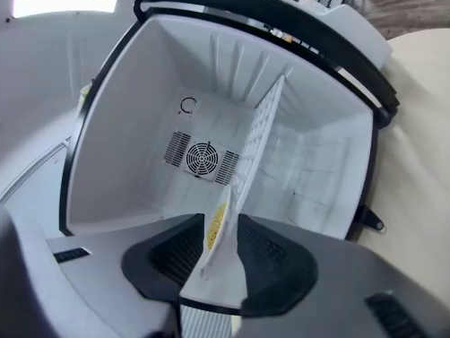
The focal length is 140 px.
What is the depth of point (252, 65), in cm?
20.4
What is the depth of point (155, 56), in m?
0.202
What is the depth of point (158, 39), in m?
0.181
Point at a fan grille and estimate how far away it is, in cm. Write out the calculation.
Position in the image: (202, 159)
Endpoints: (195, 145), (209, 173)
Apparent size = sqrt((209 - 195)^2 + (173 - 145)^2) = 31 px
True size ≈ 8.1 cm
Distance = focal length * true size / apparent size = 140 * 8.1 / 31 = 36.6 cm
